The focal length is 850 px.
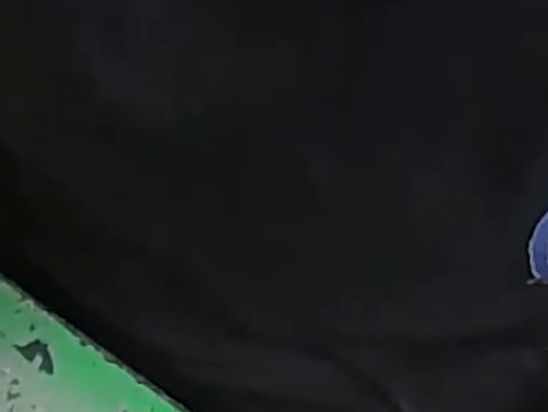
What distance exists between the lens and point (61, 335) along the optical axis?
1.137 ft

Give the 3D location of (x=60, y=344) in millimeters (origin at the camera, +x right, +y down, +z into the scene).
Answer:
(-88, 57, 345)

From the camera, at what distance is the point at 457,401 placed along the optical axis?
40.1cm

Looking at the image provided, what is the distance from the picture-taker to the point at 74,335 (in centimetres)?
34.8

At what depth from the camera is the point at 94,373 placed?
340 mm

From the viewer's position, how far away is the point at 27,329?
0.35 metres

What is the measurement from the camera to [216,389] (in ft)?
1.22

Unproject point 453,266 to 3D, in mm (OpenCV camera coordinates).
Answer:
(49, 17, 237)

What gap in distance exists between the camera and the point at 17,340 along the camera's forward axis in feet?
1.13

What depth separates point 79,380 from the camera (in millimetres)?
338

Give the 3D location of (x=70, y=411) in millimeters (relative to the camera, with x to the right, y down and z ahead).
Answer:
(-81, 81, 330)

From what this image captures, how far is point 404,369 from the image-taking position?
382 millimetres
